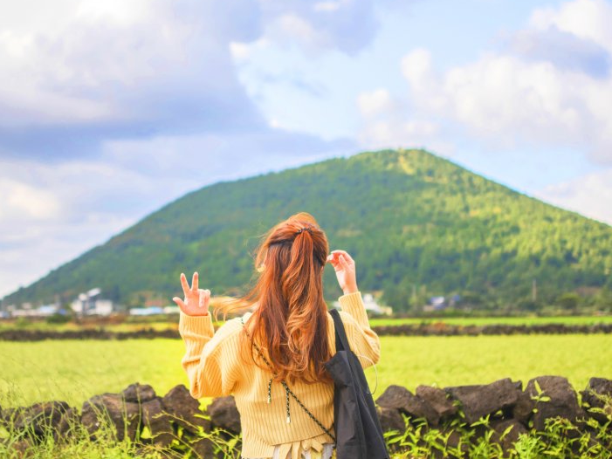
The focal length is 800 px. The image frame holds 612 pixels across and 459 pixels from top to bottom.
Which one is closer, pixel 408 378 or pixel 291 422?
pixel 291 422

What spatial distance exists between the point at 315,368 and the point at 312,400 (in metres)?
0.19

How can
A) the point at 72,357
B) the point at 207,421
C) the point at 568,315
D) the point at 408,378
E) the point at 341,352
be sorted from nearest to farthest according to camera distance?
the point at 341,352
the point at 207,421
the point at 408,378
the point at 72,357
the point at 568,315

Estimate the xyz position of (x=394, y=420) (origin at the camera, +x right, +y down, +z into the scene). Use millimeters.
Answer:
(824, 1794, 7558)

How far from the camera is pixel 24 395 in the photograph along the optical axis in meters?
6.87

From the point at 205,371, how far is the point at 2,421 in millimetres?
2763

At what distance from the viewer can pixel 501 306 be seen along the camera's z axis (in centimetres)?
6012

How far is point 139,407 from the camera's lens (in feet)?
24.4

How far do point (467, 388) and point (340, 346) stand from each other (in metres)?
4.58

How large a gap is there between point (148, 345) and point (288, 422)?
2784cm

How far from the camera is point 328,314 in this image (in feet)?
12.6

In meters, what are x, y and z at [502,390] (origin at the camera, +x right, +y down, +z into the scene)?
(1.89, 1.56, 7.82)

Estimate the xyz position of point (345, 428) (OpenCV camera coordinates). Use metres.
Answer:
(0.18, 0.90, 3.64)

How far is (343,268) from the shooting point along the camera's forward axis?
4.02 meters

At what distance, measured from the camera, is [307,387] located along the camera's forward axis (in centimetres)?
379

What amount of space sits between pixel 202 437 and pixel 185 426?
203mm

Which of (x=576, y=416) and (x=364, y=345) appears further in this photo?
(x=576, y=416)

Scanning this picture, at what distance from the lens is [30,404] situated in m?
7.40

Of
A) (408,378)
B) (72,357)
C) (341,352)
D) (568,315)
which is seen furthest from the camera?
(568,315)

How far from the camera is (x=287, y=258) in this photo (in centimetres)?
368

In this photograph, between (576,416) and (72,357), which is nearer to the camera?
(576,416)

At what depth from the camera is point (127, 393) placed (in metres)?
7.56

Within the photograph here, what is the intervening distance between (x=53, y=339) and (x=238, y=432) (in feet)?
102
